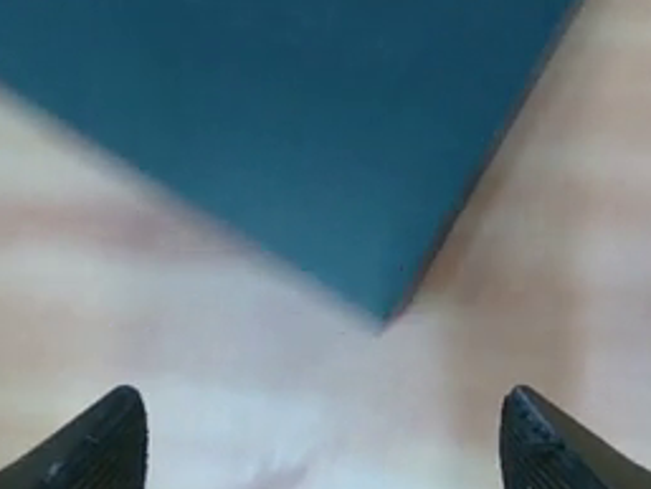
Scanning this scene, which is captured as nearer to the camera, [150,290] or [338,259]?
[338,259]

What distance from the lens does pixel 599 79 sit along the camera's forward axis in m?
0.23

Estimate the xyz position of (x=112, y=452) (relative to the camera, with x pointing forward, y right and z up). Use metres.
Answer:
(0.127, -0.028, -0.027)

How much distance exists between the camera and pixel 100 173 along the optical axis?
262mm

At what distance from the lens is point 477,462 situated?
24.0cm

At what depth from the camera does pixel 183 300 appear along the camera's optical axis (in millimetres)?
257

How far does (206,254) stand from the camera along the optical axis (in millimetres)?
256

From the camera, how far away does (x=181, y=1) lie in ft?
0.76

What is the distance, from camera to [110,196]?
10.30 inches

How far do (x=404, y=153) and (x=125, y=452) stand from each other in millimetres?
108

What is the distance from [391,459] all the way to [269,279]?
0.180ft

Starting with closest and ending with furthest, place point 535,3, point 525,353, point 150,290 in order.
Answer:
point 535,3 → point 525,353 → point 150,290

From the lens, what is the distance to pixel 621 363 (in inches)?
9.13

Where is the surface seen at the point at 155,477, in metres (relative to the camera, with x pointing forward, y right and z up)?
(0.260, -0.045, -0.062)

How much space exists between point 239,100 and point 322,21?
0.086 ft

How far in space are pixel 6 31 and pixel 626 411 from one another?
0.18 meters

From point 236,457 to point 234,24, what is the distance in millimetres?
109

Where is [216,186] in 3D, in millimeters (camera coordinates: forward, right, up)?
(231, -25, 13)

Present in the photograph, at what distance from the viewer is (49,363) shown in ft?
0.87

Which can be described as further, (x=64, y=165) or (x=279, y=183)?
(x=64, y=165)

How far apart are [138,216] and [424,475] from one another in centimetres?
10.0

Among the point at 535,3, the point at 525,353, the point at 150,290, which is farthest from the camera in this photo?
the point at 150,290

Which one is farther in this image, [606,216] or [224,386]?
[224,386]
